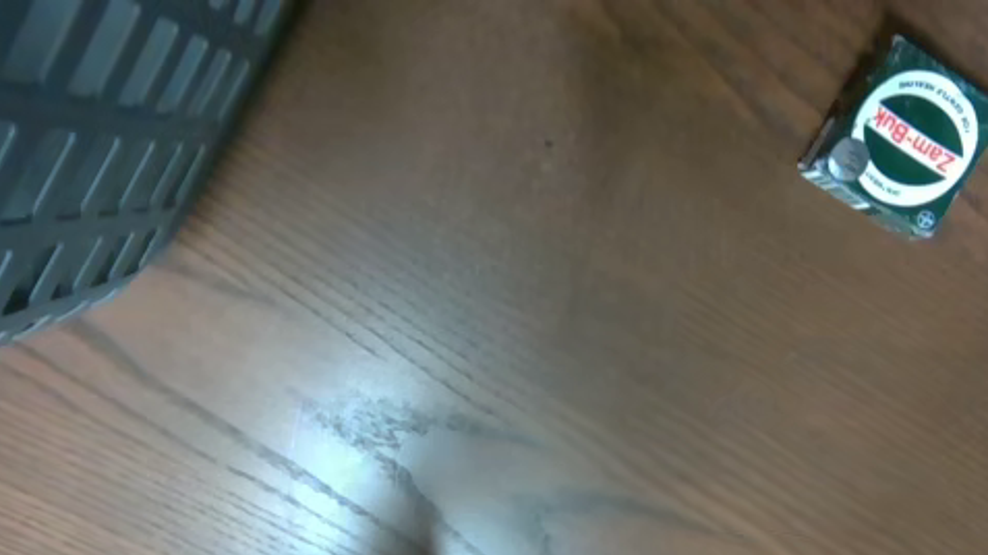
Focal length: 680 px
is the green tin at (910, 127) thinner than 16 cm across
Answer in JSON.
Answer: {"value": true}
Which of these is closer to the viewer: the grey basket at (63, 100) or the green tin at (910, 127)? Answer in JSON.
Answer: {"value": "grey basket"}
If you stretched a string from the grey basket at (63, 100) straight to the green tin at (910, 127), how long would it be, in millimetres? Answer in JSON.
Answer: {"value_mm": 302}
